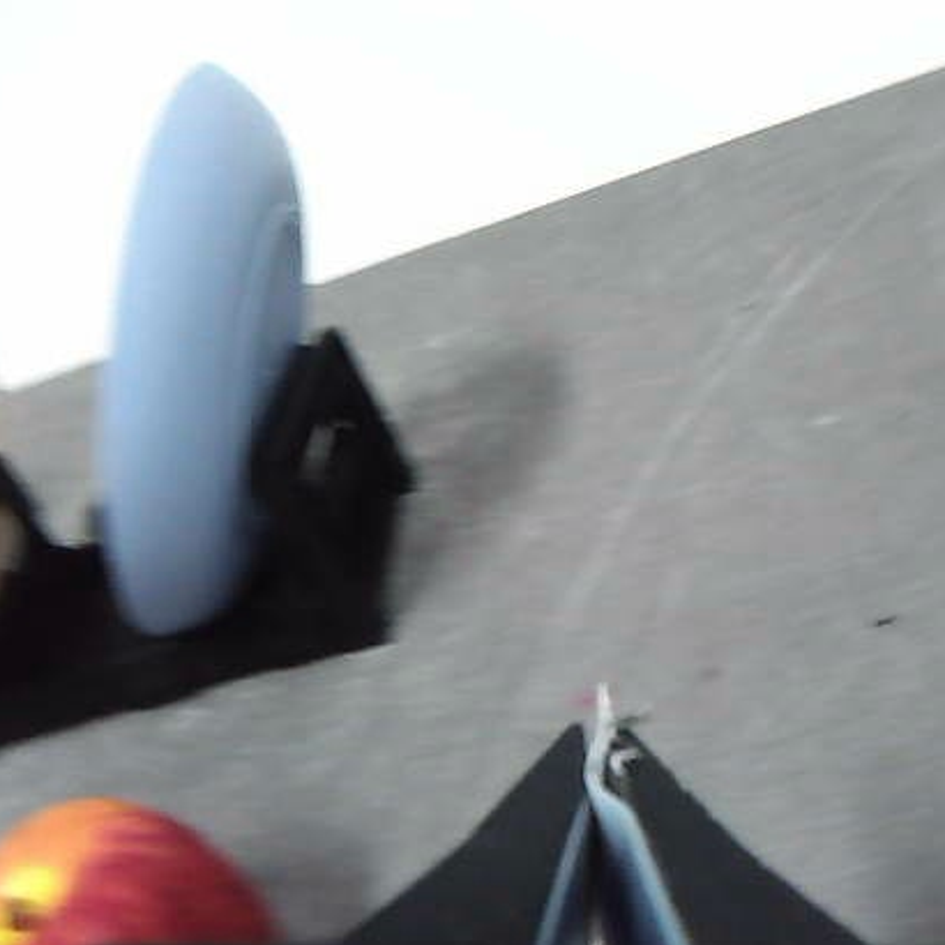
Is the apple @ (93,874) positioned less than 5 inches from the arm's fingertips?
No.
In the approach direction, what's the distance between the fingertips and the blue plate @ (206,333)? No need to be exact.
Looks like 18 centimetres.
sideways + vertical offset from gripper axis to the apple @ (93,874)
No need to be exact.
Aligning the claw with the apple @ (93,874) in the gripper's frame takes 11 centimetres left and 8 centimetres down.
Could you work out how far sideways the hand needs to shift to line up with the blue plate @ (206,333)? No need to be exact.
11 centimetres left to line up with the blue plate @ (206,333).
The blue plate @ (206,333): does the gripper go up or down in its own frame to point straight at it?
For pointing at the blue plate @ (206,333), the required vertical shift in gripper coordinates is up.
